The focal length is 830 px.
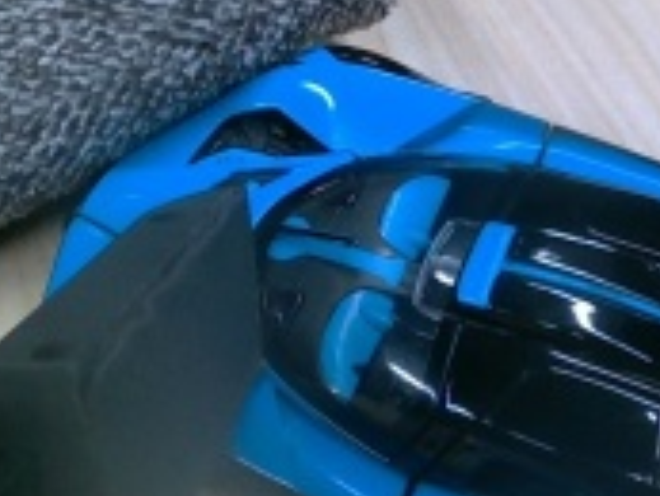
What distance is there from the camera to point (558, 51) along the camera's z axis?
0.159 meters

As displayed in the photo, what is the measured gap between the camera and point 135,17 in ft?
0.418

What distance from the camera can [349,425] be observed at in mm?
102

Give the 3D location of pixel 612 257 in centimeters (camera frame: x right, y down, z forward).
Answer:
(3.5, 0.1, 9.8)

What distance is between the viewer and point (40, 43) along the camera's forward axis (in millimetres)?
129

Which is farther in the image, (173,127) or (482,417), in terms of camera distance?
(173,127)

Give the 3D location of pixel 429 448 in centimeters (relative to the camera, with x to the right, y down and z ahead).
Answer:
(1.2, 2.3, 9.7)

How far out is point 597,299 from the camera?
0.094m

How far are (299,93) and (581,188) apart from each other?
0.151 feet

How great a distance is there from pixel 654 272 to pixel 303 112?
0.058 meters

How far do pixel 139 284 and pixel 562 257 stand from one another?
0.163ft

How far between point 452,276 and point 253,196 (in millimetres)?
34

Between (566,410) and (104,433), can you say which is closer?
(104,433)

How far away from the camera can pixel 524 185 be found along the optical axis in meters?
0.113

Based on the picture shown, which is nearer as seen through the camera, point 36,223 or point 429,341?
point 429,341

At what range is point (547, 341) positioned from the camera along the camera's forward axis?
95 mm

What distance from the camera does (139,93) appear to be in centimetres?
12.9

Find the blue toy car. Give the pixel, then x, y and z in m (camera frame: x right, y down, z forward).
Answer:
[516, 375], at (0.022, 0.015, 0.095)
